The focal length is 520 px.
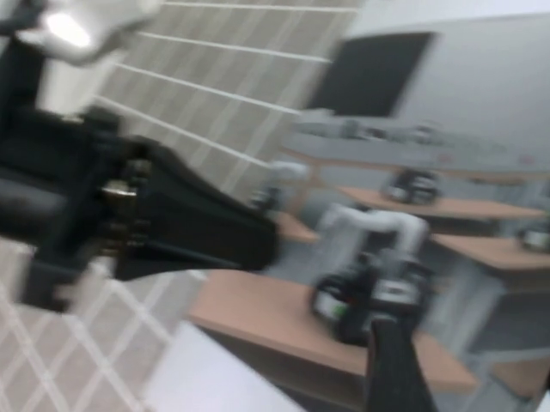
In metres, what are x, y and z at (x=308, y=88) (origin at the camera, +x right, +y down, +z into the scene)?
(0.023, -0.083, 0.333)

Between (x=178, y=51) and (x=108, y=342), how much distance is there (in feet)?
0.911

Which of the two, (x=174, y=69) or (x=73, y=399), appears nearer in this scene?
(x=73, y=399)

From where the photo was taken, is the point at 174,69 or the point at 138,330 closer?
the point at 138,330

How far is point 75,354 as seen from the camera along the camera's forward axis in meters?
0.363

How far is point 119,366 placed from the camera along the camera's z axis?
0.328 metres

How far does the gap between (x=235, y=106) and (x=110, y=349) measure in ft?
0.626

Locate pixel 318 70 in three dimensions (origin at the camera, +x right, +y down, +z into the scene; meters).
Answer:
(0.029, -0.096, 0.341)

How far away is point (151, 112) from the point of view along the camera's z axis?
1.524 feet

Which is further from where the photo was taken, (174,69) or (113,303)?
(174,69)

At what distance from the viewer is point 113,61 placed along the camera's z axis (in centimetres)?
57.3

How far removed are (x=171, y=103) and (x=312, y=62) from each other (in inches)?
6.10

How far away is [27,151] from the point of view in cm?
18.3

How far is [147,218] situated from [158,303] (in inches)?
5.66

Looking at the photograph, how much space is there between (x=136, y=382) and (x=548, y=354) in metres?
0.229

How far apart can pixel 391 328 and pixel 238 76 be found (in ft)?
1.065

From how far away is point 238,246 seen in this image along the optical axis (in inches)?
8.21

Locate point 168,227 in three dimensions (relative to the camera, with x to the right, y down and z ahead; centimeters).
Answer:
(-4.1, 0.4, 20.3)

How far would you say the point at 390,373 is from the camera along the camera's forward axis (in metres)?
0.090

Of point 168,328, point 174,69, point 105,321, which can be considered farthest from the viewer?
point 174,69

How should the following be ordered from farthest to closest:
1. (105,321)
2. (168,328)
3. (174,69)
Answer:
1. (174,69)
2. (105,321)
3. (168,328)

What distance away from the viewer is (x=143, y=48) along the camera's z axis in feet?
1.775

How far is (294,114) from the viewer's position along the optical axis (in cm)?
32.9
